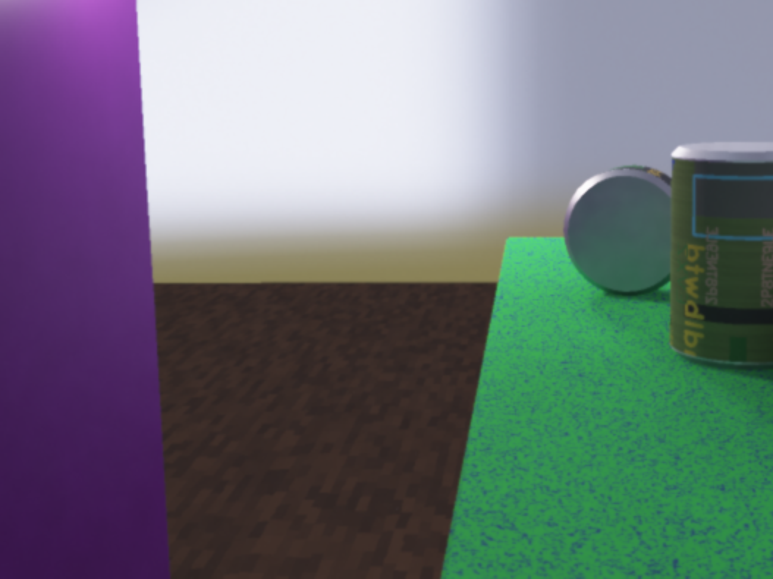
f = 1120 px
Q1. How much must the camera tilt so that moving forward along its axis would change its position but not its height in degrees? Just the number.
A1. 11

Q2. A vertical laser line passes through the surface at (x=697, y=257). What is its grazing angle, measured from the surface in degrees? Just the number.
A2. 0

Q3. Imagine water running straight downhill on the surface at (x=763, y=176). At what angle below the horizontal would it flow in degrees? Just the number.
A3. 90

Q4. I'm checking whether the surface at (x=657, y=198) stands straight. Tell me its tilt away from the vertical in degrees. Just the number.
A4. 1

